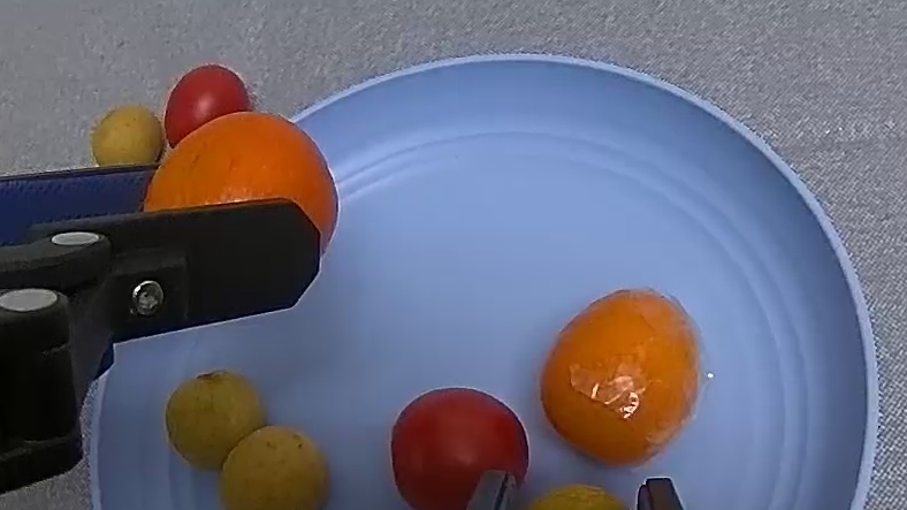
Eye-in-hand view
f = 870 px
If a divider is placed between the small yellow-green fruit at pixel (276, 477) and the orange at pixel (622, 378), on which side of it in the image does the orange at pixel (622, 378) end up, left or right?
right
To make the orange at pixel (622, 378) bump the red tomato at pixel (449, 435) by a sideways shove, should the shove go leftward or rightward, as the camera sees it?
leftward
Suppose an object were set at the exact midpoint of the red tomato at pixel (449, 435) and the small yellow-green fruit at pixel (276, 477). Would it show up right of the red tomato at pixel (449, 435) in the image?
no
